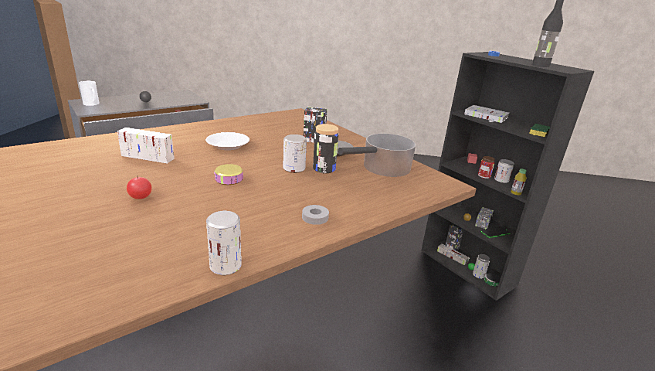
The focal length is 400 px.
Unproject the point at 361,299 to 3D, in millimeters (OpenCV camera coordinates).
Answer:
(180, 611, 2151)

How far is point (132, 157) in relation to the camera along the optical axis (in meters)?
1.332

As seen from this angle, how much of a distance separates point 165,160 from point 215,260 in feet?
2.034

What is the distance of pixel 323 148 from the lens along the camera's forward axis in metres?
1.284

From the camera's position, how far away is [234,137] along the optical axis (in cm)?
153.8

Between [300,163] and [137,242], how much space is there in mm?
558

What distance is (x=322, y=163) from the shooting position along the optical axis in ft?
4.291

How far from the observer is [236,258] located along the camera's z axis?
832 mm

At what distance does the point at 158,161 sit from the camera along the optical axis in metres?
1.317

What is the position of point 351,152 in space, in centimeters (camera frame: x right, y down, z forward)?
(7.5, -10.1, 123.0)

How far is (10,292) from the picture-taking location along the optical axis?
75.1 cm

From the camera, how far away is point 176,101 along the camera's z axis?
2.224 metres

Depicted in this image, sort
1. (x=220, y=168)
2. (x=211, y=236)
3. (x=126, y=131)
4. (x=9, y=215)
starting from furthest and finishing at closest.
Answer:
(x=126, y=131) > (x=220, y=168) > (x=9, y=215) > (x=211, y=236)

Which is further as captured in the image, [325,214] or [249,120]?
[249,120]

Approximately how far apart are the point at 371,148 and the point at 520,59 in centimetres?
119.0

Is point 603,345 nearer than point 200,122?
No

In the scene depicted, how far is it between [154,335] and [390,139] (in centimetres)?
138.6
